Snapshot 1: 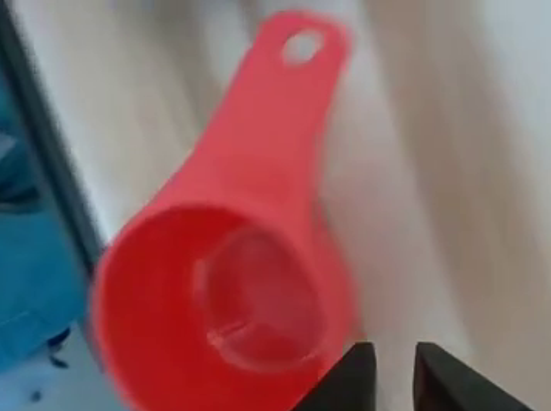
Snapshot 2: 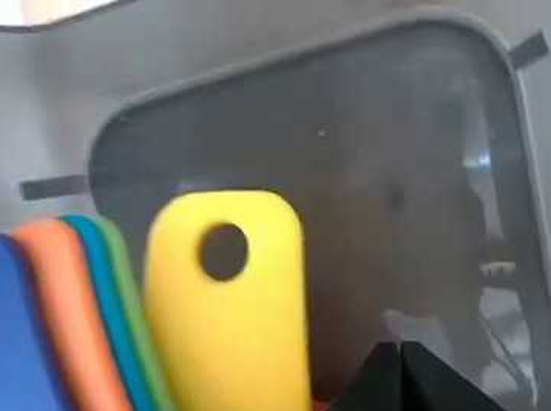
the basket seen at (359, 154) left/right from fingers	0.7 cm left
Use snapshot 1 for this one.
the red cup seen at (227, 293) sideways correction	6.1 cm left
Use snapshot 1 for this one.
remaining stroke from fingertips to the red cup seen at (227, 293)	9.8 cm
